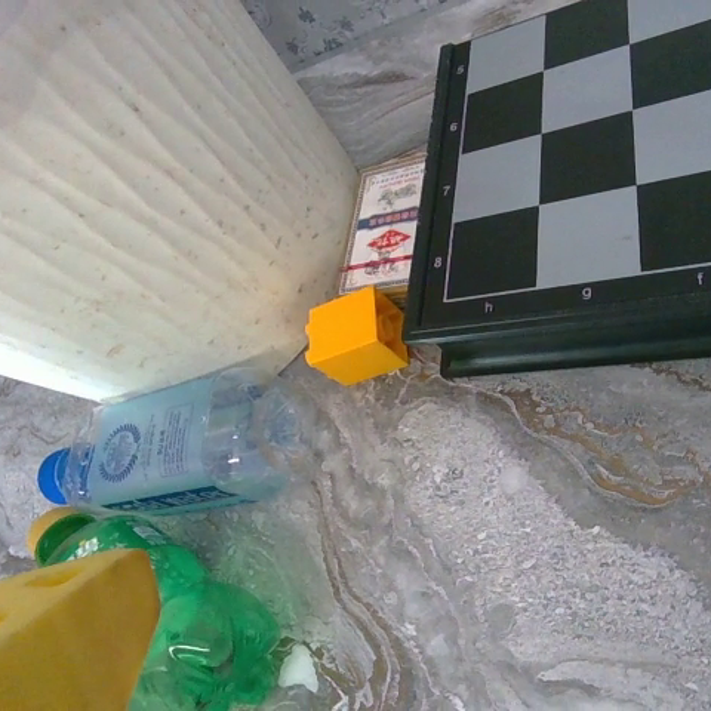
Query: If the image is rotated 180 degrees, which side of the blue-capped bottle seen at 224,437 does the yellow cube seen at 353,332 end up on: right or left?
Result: left
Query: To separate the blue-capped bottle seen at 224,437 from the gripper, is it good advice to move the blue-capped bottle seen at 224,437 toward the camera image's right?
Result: no
